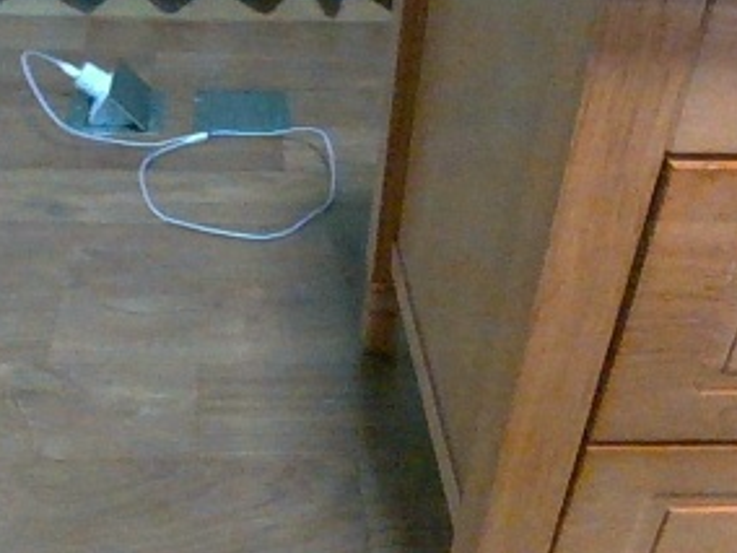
Of the two, the spot at (336, 432) and the spot at (58, 232), which is closest to the camera? -> spot at (336, 432)
For this image, determine the depth of the spot at (637, 32). Report lengths in inches. Just the number. -> 14.4
Find the depth of the spot at (569, 491). Report lengths in inches. Just the number. -> 20.2
Distance of the spot at (520, 268) from the lens? Report lengths in inches. Just the number. -> 17.7
Can you tell how far the spot at (66, 76) is from the camera? Report lengths in inches. Just the number. -> 54.0
How far is the spot at (45, 162) from where the picture was taken? Report lengths in inches. Just the number. -> 46.6
How far is the spot at (58, 232) located from the spot at (520, 268)? Report lengths in inches. Just the number. -> 29.1
Kindly provide the distance between the spot at (66, 76) and the spot at (569, 491). Report lengths in inches. Just the number. -> 41.9
